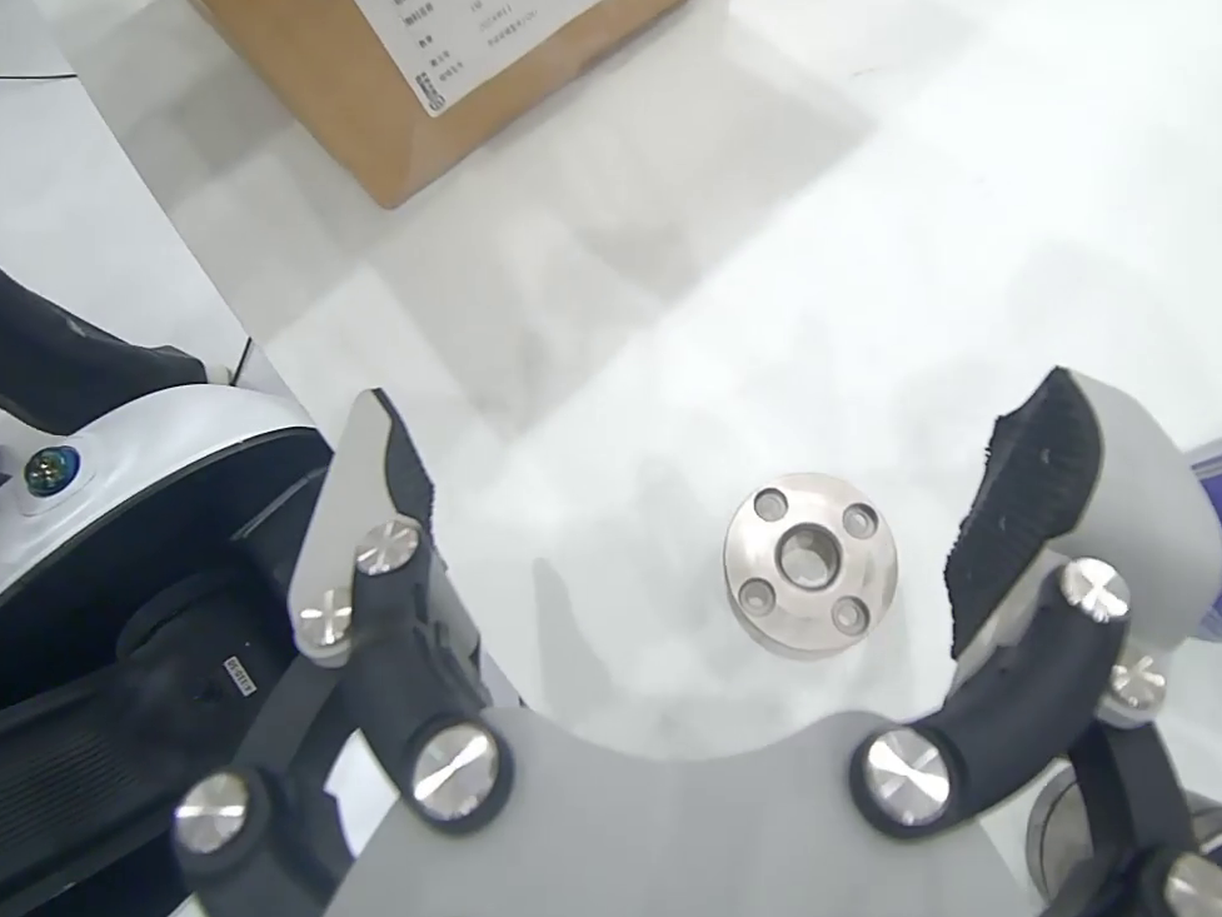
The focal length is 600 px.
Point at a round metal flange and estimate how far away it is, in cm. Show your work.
Location: (812, 563)
Edge pixels: (768, 483), (849, 646)
Span in the image = sqrt((849 - 768)^2 + (646 - 483)^2) = 182 px
True span: about 6.0 cm
Distance from the camera = focal length * true span / span in the image = 600 * 6.0 / 182 = 19.8 cm
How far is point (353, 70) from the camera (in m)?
0.231
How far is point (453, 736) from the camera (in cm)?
6.0
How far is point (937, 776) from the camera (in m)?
0.057
